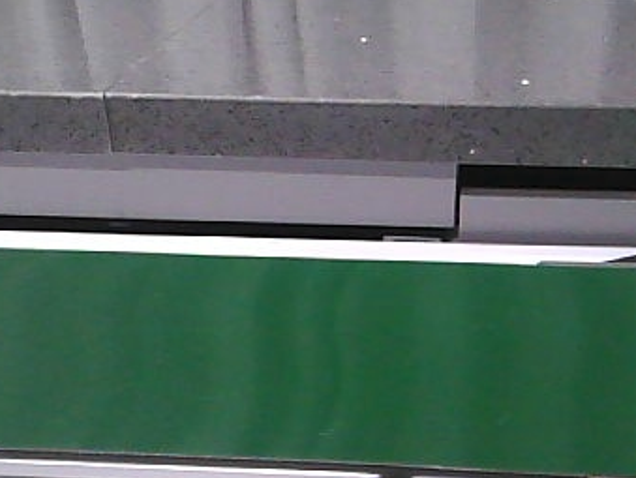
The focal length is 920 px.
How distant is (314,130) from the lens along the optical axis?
22.45 inches

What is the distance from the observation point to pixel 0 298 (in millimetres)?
394

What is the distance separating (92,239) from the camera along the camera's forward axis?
24.28 inches

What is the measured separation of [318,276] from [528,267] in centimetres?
9.4

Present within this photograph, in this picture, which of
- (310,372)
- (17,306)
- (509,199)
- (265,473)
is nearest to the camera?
(265,473)

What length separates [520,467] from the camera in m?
0.284

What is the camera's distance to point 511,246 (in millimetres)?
597

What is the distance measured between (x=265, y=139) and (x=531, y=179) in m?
0.171

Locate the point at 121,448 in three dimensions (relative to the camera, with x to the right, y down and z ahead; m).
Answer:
(-0.064, 0.068, 0.299)

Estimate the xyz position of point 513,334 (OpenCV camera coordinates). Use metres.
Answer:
(0.077, 0.038, 0.358)

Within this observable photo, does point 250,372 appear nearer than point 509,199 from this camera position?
Yes

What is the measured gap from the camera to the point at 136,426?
1.014 ft

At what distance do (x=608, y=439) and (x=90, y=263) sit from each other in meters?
0.241

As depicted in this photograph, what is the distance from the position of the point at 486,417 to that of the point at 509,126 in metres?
0.282

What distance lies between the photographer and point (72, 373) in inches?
13.41

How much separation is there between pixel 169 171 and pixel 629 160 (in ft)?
0.940

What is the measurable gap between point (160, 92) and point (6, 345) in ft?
0.847

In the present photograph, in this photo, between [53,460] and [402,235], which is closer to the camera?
[53,460]

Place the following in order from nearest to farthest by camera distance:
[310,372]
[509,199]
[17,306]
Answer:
[310,372] → [17,306] → [509,199]

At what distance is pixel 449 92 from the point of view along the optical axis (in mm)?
573

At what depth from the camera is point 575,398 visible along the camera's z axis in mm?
317

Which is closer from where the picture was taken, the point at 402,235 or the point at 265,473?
the point at 265,473

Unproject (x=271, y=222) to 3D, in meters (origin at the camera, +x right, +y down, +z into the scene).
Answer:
(-0.031, -0.011, 0.618)
